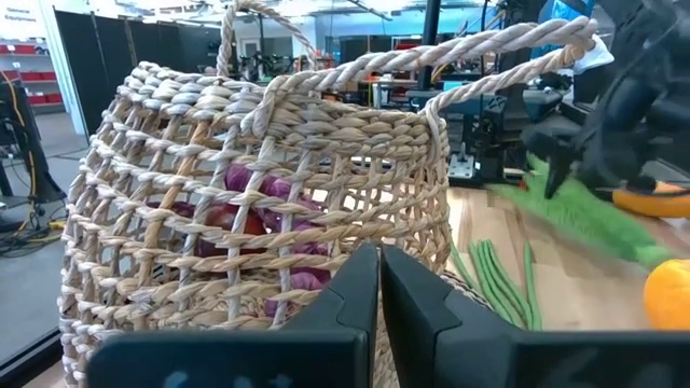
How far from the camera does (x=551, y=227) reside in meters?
0.446

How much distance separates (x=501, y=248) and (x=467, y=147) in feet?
1.080

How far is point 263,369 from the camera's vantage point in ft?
0.115

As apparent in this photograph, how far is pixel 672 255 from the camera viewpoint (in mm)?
381

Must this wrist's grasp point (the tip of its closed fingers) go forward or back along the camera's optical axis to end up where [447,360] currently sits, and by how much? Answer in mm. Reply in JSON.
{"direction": "back", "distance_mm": 55}

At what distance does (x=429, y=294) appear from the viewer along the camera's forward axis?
0.231 feet

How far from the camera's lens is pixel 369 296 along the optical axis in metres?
0.070

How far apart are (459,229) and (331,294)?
1.346 feet

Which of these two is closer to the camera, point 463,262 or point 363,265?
point 363,265

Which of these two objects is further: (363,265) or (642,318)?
(642,318)

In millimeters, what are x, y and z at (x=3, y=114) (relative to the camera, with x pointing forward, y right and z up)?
(2214, -2202, 532)

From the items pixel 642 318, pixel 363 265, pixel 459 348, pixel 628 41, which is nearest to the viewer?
pixel 459 348

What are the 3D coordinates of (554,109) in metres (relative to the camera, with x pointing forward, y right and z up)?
(0.502, 0.300, 0.128)

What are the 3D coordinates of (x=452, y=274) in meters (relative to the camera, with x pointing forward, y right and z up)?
(0.358, 0.107, -0.078)

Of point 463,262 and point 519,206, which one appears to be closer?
point 463,262

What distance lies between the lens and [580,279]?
0.349m

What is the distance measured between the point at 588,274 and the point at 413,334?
37.1 centimetres

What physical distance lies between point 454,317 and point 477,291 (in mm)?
302

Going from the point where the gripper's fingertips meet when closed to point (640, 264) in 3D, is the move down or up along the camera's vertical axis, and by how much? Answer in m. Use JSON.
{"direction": "down", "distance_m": 0.052}

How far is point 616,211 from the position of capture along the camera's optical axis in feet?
1.553

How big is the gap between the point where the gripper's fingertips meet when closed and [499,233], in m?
0.375

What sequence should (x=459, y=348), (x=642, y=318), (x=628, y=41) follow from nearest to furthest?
1. (x=459, y=348)
2. (x=642, y=318)
3. (x=628, y=41)

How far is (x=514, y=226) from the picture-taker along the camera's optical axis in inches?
17.69

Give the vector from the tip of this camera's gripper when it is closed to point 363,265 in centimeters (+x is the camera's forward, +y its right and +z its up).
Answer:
(-2.3, -0.6, 0.2)

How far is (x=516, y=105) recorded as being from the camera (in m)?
0.609

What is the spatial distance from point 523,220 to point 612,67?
0.221 m

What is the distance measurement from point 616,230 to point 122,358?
54.0cm
